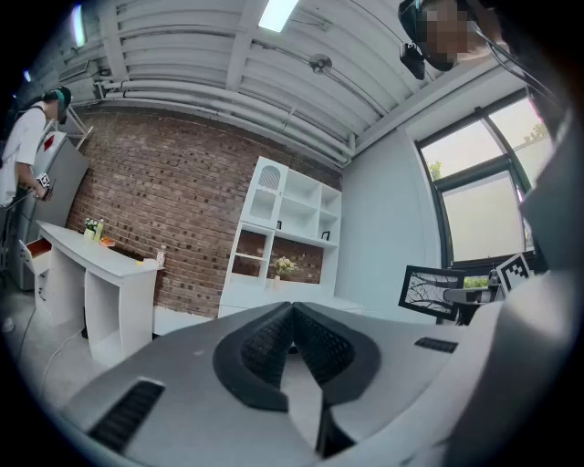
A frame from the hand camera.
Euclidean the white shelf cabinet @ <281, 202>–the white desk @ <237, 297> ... 0.92 m.
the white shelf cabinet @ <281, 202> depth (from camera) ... 1.30 m.
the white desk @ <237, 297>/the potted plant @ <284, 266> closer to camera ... The white desk.
